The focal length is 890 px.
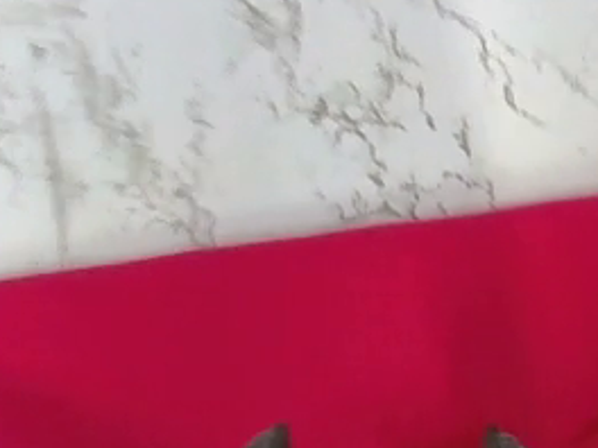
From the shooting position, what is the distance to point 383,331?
224 millimetres

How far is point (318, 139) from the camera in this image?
0.245 meters

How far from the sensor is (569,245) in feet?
0.711

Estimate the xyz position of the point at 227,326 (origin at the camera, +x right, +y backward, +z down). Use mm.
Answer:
(-18, -235, 27)

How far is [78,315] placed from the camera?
0.814 feet

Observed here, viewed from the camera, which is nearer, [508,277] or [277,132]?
[508,277]

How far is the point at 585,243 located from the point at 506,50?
0.056 metres

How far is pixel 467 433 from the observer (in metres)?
0.213

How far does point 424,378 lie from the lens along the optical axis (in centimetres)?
21.9

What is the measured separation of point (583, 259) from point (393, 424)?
6.3 centimetres

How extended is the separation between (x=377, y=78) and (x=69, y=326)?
4.23 inches

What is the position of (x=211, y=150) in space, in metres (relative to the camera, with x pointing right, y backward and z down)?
(-0.023, -0.252, -0.020)

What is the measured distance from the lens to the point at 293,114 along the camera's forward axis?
0.248 metres

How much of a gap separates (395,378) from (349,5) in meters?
0.103

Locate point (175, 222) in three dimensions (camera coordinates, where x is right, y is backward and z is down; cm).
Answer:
(-3.3, -25.1, 0.0)

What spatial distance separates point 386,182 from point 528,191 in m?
0.038

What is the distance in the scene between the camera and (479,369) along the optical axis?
0.216 m

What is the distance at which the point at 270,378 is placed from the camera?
0.229 metres

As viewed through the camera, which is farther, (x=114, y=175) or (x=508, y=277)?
(x=114, y=175)

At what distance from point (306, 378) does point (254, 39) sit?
0.096m
